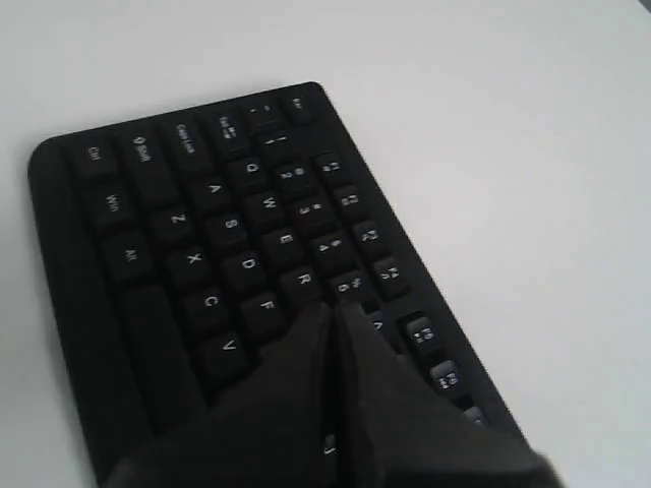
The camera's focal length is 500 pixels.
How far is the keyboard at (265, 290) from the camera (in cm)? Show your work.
True span ≈ 14.5 cm
Edges: (60, 335), (418, 258)
Apparent span = √((418 - 60)² + (335 - 258)²) = 366 px
Distance from the camera = focal length × true span / apparent span = 500 × 14.5 / 366 = 19.8 cm
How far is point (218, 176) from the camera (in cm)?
21.8
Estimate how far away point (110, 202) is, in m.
0.203
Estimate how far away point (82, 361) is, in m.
0.178
